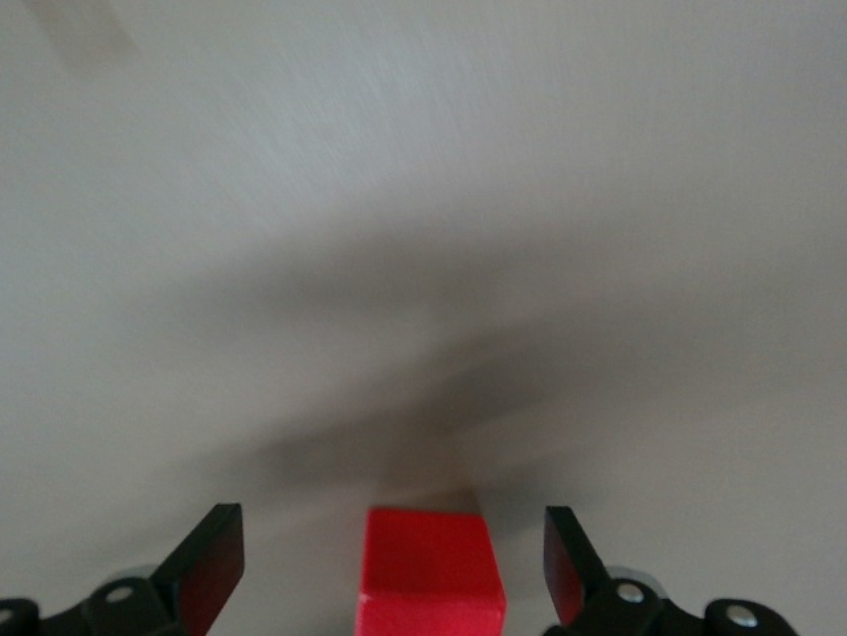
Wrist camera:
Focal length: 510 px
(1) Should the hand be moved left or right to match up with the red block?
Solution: right
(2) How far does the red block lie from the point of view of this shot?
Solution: about 16.6 centimetres
